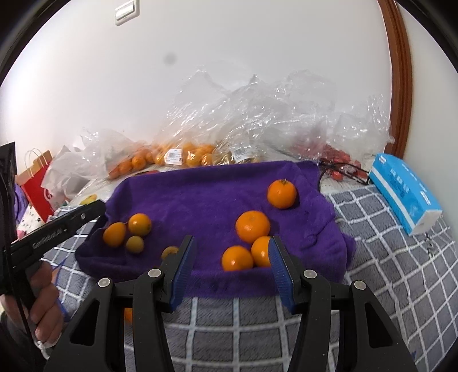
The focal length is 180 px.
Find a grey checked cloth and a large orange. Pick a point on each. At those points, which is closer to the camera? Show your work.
Grey checked cloth: pixel (253, 330), depth ~ 12.6 cm
Large orange: pixel (252, 225), depth ~ 19.7 cm
Comparison: 12.6 < 19.7
Closer to the camera: grey checked cloth
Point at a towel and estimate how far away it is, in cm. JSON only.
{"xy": [202, 202], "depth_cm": 28.2}
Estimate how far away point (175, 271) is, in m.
0.077
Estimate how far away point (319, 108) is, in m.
0.239
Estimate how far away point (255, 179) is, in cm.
30.9
